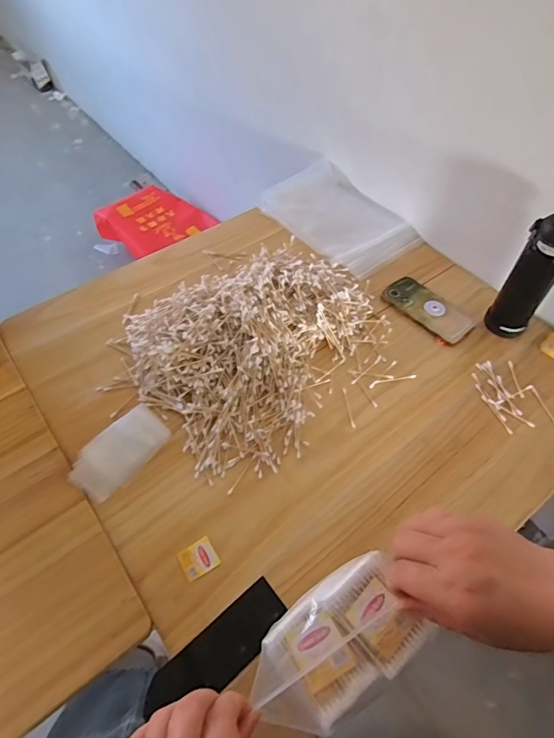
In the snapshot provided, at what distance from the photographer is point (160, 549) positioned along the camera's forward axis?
56.1cm

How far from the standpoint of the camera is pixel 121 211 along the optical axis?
1.496 m

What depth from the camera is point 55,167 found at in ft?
6.147

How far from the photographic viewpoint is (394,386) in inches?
27.71

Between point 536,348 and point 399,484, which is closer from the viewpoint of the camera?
point 399,484

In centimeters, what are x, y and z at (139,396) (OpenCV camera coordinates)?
(-21.3, 4.3, 68.2)

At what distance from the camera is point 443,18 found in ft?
2.104

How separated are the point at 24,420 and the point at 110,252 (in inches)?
41.19

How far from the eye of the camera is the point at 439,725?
831 millimetres

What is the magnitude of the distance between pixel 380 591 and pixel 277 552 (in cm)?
22.8

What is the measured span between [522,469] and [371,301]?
36.0cm

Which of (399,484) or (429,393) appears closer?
(399,484)

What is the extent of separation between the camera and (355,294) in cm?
76.2

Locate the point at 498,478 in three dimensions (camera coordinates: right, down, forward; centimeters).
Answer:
(30.8, 15.2, 61.2)

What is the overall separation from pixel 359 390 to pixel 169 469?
1.021ft

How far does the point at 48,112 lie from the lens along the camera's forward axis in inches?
81.06

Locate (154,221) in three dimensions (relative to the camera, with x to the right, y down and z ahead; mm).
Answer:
(-426, -515, 1536)

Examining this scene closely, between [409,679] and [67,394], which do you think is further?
[409,679]

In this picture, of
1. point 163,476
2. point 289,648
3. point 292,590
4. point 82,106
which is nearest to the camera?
point 289,648

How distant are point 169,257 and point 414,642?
73.4 centimetres

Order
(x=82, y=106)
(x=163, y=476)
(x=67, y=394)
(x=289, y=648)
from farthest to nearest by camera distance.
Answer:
(x=82, y=106) → (x=67, y=394) → (x=163, y=476) → (x=289, y=648)

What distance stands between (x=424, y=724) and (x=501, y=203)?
964mm

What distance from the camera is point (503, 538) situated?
1.047 feet
